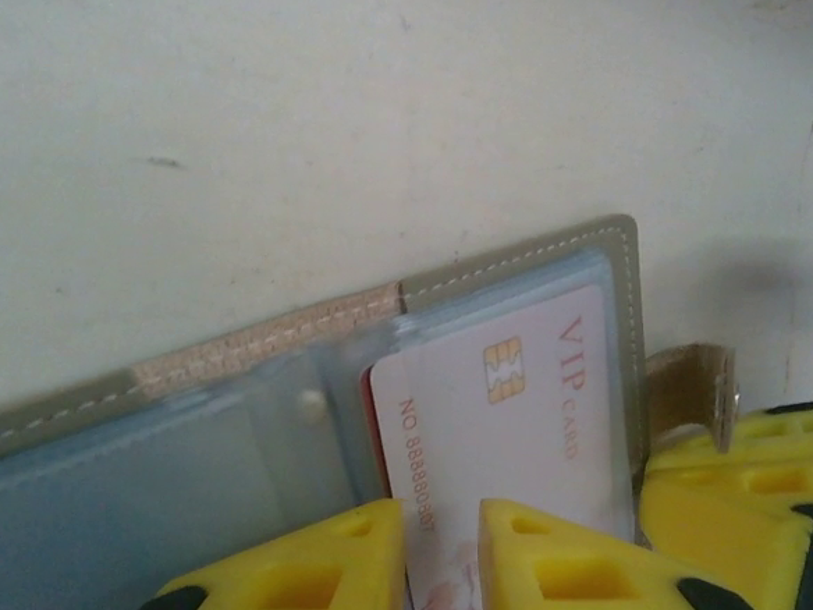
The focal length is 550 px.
**Question:** Does dragging the card holder at column 229, row 442 leftward take it away from the middle of the image?
**Answer:** yes

**Question:** If I push the card holder at column 229, row 442 from its right side, will it move away from the centre or toward the centre of the photo?
**Answer:** away from the centre

